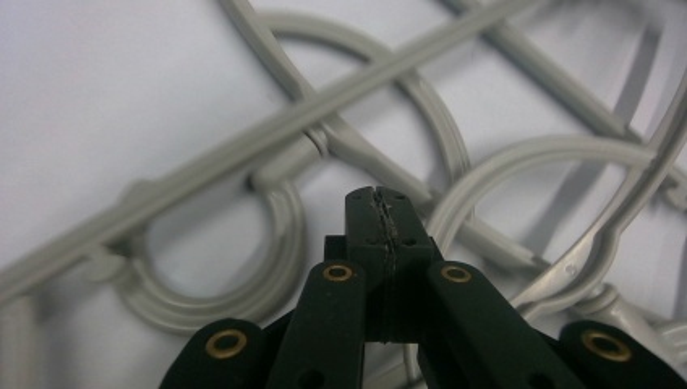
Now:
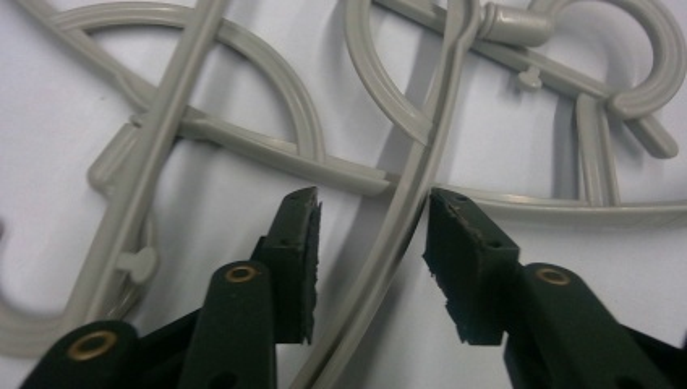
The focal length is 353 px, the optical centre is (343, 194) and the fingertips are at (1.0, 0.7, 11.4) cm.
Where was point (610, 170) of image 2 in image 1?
out of view
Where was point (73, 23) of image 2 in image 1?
[266, 22]
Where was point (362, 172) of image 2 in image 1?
[499, 240]
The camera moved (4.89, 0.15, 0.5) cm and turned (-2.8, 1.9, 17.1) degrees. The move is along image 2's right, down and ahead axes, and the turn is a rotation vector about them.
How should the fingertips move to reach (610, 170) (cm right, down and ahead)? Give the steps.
Same point in image 1: out of view, so can't triangulate
Depth by eye ≈ 12.7 cm
Right of the camera = (x − centre x) × depth / focal length = (610 − 343) × 12.7 / 353 = 9.6 cm
Down from the camera = (y − centre y) × depth / focal length = (170 − 194) × 12.7 / 353 = -0.9 cm
Offset = (right, down, depth) − fingertips = (9.6, -0.9, 12.7) − (1.0, 0.7, 11.4) = (8.6, -1.6, 1.3) cm
Between the fingers? no
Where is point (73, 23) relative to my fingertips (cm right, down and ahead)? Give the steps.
Same point in image 1: (266, 22)
Lens distortion: small
Without the rotation = (266, 22) rotated by (2.8, -1.9, -17.1) degrees = (200, 32)
Parallax in x = 200 − 73 = 127 px
Pixels from centre = 200 − 343 = -143 px
Depth = (focal length × move right − pixels from centre × move ahead) / parallax = (353 × 4.89 − (-143) × 0.5) / 127 = (1726.17 − (-71.5)) / 127 = 1797.67 / 127 = 14.2 cm
Right of the camera ≈ -11.0 cm
Down from the camera ≈ -7.0 cm
Offset = (right, down, depth) − fingertips = (-11.0, -7.0, 14.2) − (1.0, 0.7, 11.4) = (-12.0, -7.7, 2.8) cm
Between the fingers? no
